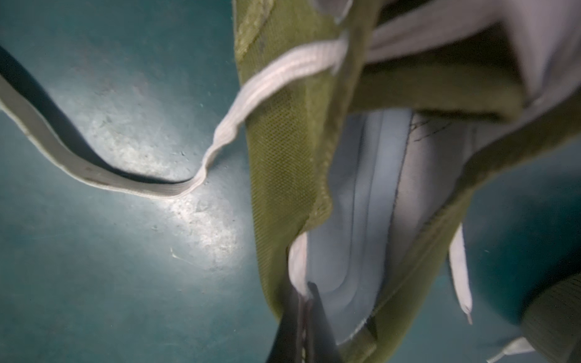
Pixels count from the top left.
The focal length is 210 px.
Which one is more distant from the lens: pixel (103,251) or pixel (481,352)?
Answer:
pixel (481,352)
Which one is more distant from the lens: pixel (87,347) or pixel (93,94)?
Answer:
pixel (87,347)
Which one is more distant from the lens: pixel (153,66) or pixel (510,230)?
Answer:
pixel (510,230)
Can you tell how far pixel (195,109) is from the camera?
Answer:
11.3 centimetres
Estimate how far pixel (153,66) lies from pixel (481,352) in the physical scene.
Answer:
35.6 centimetres
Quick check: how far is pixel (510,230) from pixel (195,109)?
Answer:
25.0 centimetres
